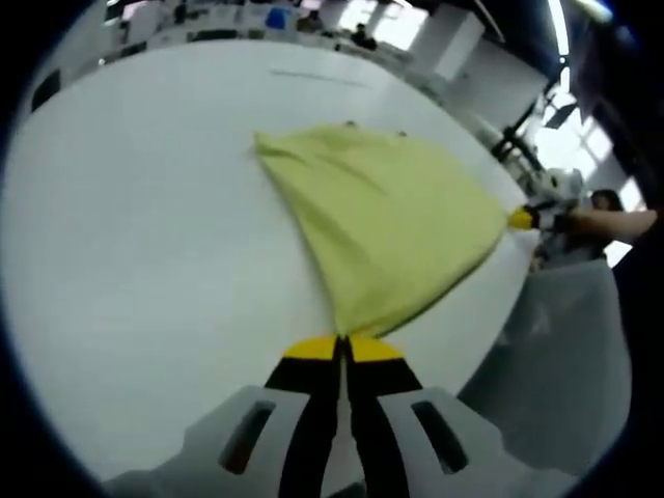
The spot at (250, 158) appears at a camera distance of 182 mm.
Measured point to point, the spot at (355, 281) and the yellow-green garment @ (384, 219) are 69 mm apart.
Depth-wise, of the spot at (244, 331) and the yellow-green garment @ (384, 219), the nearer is the spot at (244, 331).
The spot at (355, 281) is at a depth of 140 mm.
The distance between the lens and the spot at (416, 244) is 183 mm.
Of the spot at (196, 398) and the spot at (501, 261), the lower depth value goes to the spot at (196, 398).
